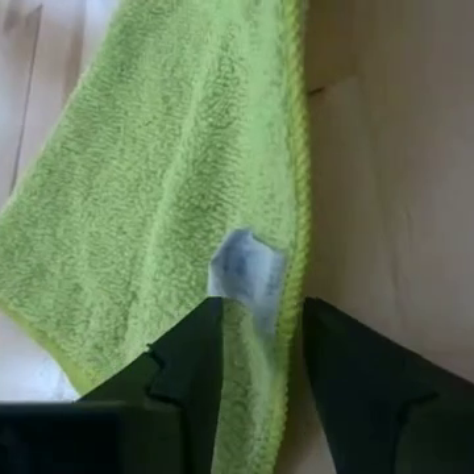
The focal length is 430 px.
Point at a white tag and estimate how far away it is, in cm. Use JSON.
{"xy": [245, 263], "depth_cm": 11.7}
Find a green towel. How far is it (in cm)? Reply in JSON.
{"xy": [170, 166], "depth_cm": 14.8}
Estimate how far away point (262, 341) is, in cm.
10.9
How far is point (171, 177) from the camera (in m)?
0.144
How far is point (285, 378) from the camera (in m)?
0.105
